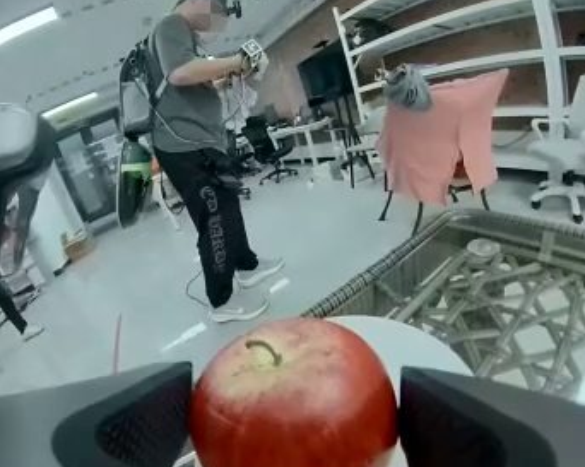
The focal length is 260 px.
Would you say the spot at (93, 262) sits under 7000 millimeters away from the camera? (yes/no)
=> yes
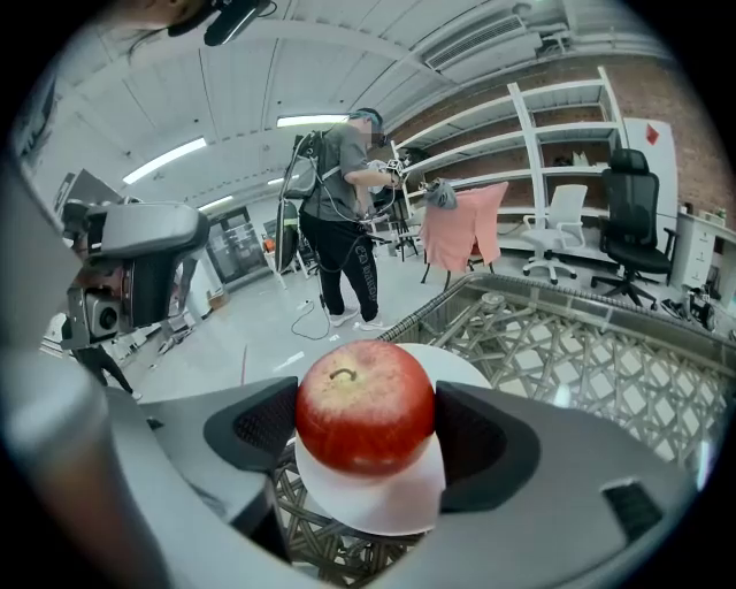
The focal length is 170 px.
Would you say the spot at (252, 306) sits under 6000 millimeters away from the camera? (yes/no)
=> yes
